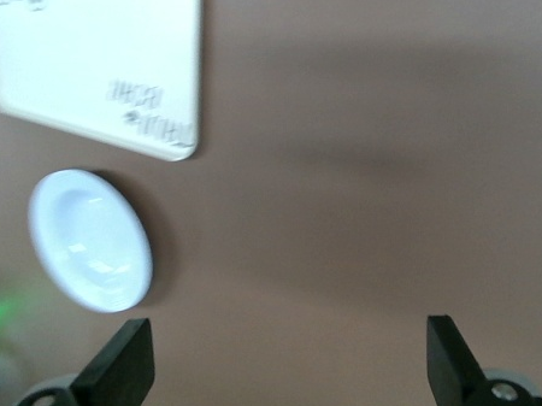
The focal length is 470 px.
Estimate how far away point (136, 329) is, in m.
0.137
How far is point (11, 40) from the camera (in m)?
0.660
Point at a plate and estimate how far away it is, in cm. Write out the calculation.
Pixel: (90, 239)
Opposite edges: (48, 174), (131, 306)
Span in the image = √((131 - 48)² + (306 - 174)²) = 156 px
Physical span ≈ 22.1 cm
Distance from the camera = focal length × physical span / span in the image = 470 × 22.1 / 156 = 66.6 cm
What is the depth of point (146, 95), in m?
0.588
